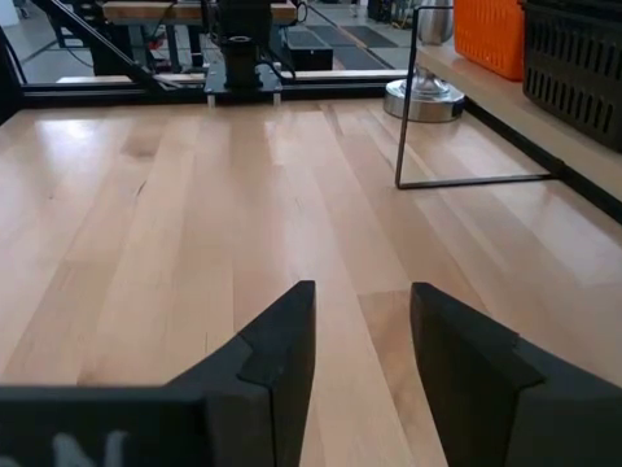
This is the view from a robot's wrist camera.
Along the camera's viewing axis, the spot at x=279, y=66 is 0.76 meters out.
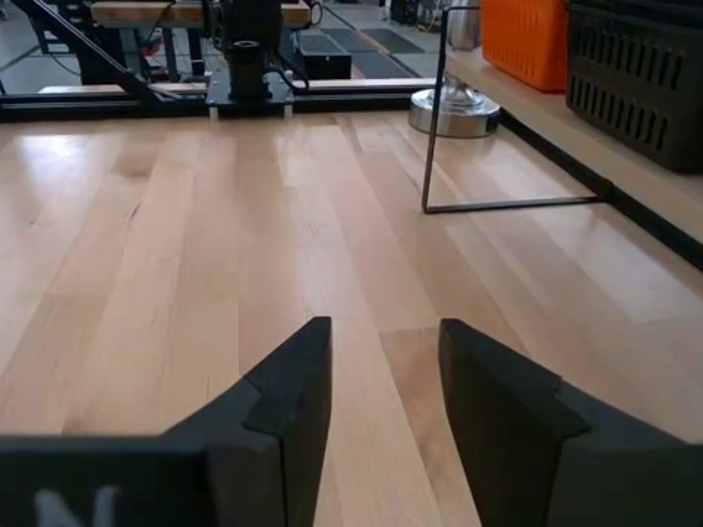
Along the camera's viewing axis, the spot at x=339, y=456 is 0.25 meters out.
